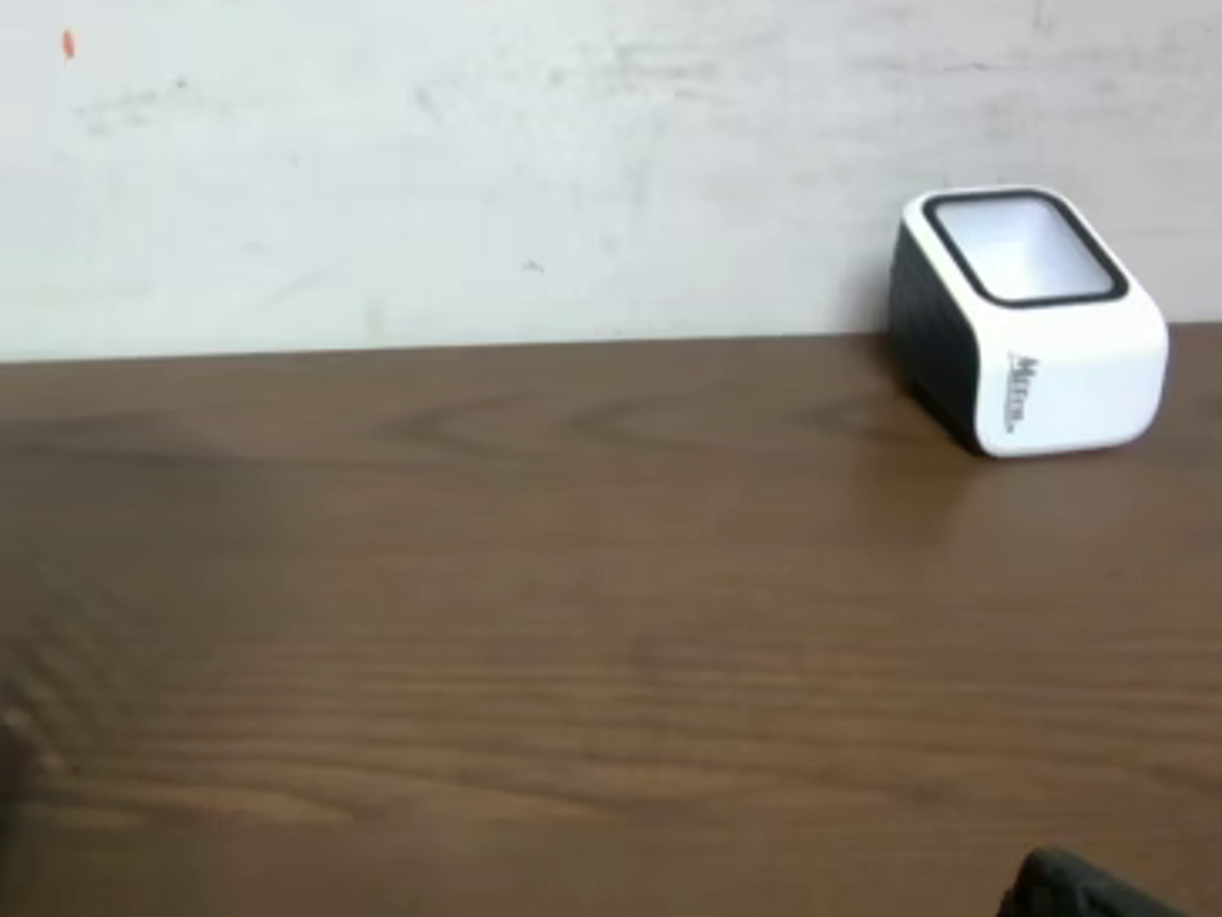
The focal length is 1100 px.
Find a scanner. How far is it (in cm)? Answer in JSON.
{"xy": [1028, 320], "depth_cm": 46.1}
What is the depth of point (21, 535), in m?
0.463
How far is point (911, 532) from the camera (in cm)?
43.8
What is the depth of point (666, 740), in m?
0.343
